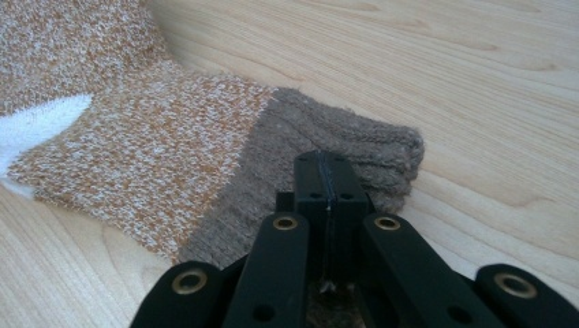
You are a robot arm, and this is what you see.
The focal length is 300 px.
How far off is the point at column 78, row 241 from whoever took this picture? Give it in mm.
Maybe 130 millimeters.
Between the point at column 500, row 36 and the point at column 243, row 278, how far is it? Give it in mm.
About 231 millimeters apart.
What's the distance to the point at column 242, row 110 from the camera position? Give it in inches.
5.7 inches from the camera.
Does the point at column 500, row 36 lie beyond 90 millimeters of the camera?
yep
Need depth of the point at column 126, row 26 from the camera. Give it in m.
The depth is 0.176 meters.
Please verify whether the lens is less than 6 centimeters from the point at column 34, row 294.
nope
